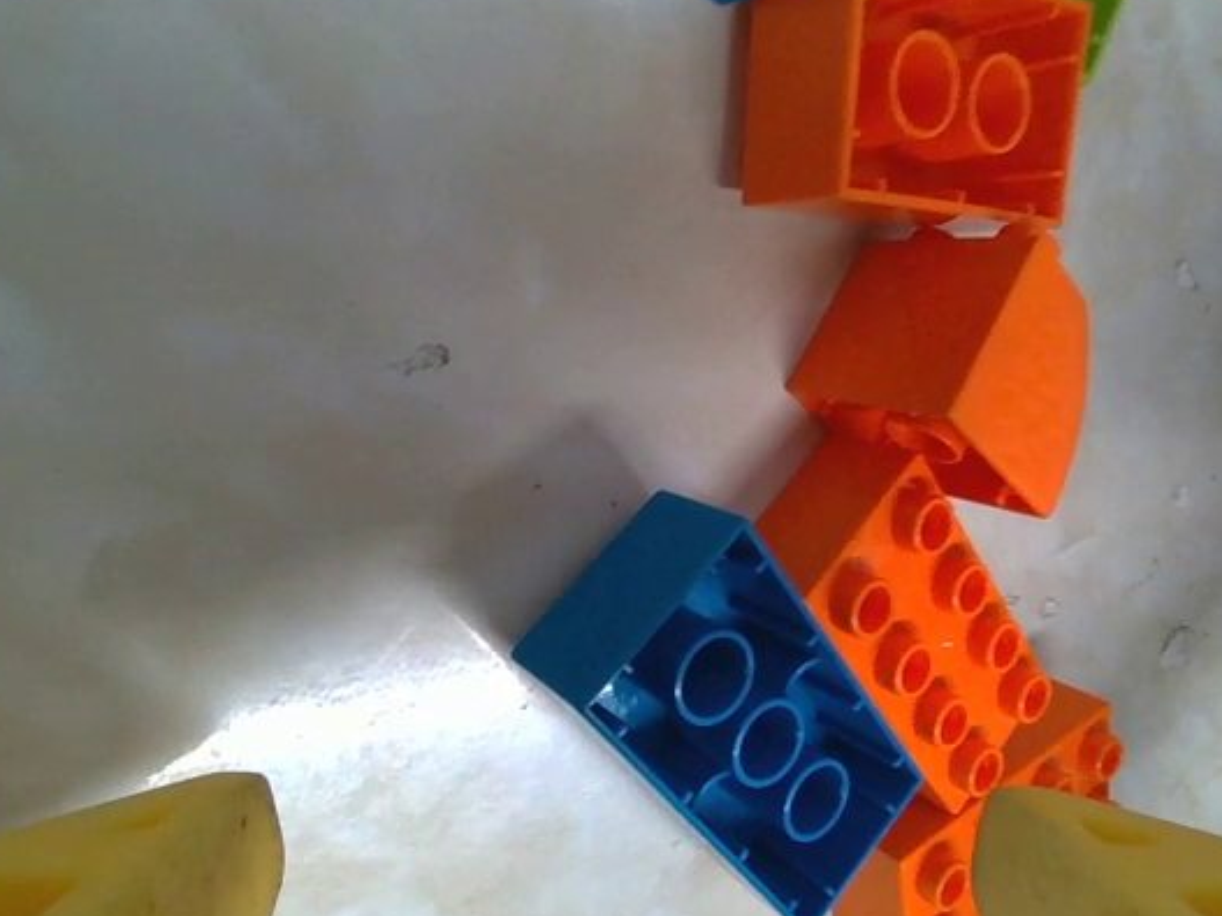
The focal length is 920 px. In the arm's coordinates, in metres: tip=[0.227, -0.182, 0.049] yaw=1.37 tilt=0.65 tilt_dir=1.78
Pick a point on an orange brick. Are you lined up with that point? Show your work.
Orange brick: pixel (861, 529)
Where the gripper would land if it went straight down: (470, 696)
Error right in the image ≈ 0.054 m
Error up in the image ≈ 0.020 m
Image right, in the arm's axes = (cos(yaw), sin(yaw)) = (cos(1.37), sin(1.37)) = (0.199, 0.980)
Image up, in the arm's axes = (-sin(yaw), cos(yaw)) = (-0.980, 0.199)
Move = error right * image right + error up * image up = 0.054 * (0.199, 0.980) + 0.020 * (-0.980, 0.199) = (-0.009, 0.057) m
New position = tip + move = (0.227, -0.182) + (-0.009, 0.057) = (0.218, -0.125) m
Length of the move = sqrt((-0.009)^2 + 0.057^2) = 0.058 m
Lined up (within 0.02 m)? 0.058 >= 0.02, so no
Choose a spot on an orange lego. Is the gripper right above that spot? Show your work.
Orange lego: pixel (912, 84)
Where the gripper would land if it went straight down: (470, 696)
Error right in the image ≈ 0.056 m
Error up in the image ≈ 0.082 m
Image right, in the arm's axes = (cos(yaw), sin(yaw)) = (cos(1.37), sin(1.37)) = (0.199, 0.980)
Image up, in the arm's axes = (-sin(yaw), cos(yaw)) = (-0.980, 0.199)
Move = error right * image right + error up * image up = 0.056 * (0.199, 0.980) + 0.082 * (-0.980, 0.199) = (-0.069, 0.071) m
New position = tip + move = (0.227, -0.182) + (-0.069, 0.071) = (0.158, -0.111) m
Length of the move = sqrt((-0.069)^2 + 0.071^2) = 0.099 m
Lined up (within 0.02 m)? 0.099 >= 0.02, so no
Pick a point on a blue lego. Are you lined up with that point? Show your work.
Blue lego: pixel (680, 645)
Where the gripper would land if it went straight down: (470, 696)
Error right in the image ≈ 0.020 m
Error up in the image ≈ 0.010 m
Image right, in the arm's axes = (cos(yaw), sin(yaw)) = (cos(1.37), sin(1.37)) = (0.199, 0.980)
Image up, in the arm's axes = (-sin(yaw), cos(yaw)) = (-0.980, 0.199)
Move = error right * image right + error up * image up = 0.020 * (0.199, 0.980) + 0.010 * (-0.980, 0.199) = (-0.006, 0.022) m
New position = tip + move = (0.227, -0.182) + (-0.006, 0.022) = (0.221, -0.160) m
Length of the move = sqrt((-0.006)^2 + 0.022^2) = 0.023 m
Lined up (within 0.02 m)? 0.023 >= 0.02, so no
